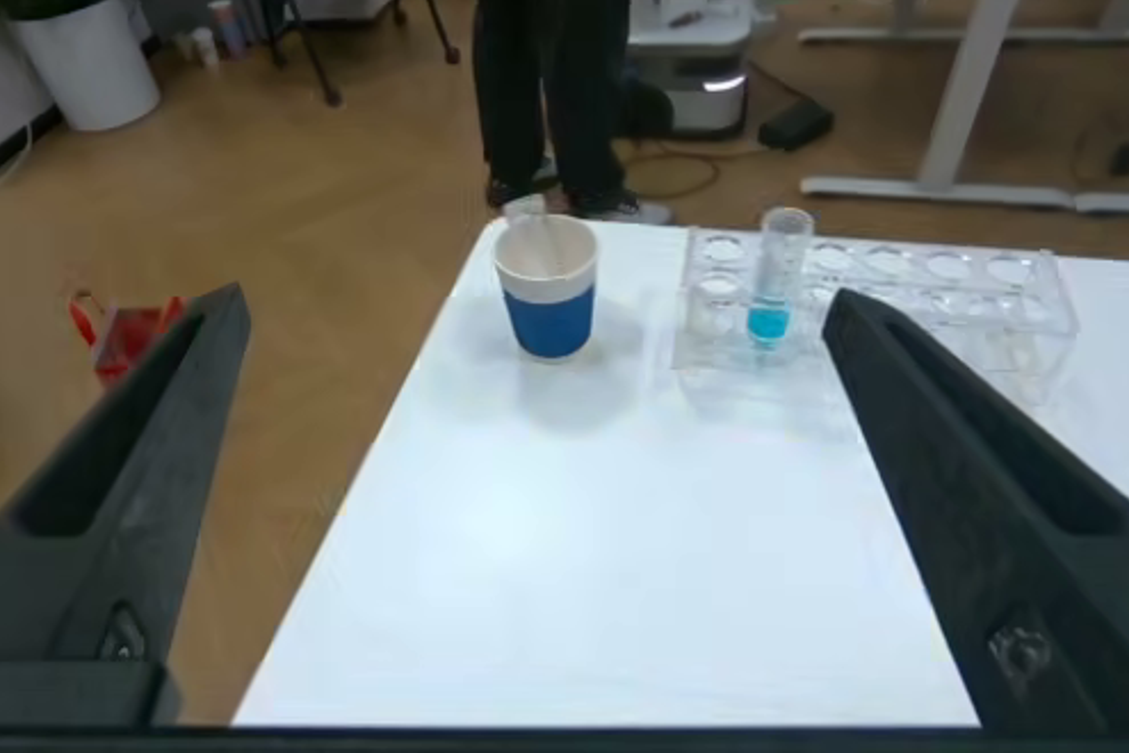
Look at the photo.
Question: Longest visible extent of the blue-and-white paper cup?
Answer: Approximately 10.5 centimeters.

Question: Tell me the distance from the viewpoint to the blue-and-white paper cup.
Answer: Approximately 54.3 centimeters.

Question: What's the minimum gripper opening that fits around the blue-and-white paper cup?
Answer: Approximately 6.4 centimeters.

